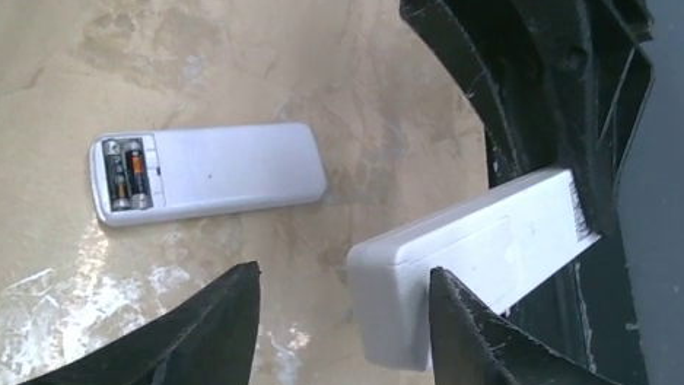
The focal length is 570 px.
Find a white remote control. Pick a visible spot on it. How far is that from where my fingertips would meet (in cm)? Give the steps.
Where the fingertips would meet: at (342, 282), depth ≈ 14.8 cm
White remote control: at (152, 175), depth ≈ 32.0 cm
Forward = object depth - fingertip depth = 32.0 - 14.8 = 17.2 cm
Right of the fingertips ≈ -11.7 cm
Down from the fingertips ≈ -3.2 cm
Distance = sqrt(forward^2 + right^2 + down^2) = sqrt(17.2^2 + (-11.7)^2 + (-3.2)^2) = 21.0 cm
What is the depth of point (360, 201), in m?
0.383
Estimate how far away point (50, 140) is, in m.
0.321
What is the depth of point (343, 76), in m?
0.426
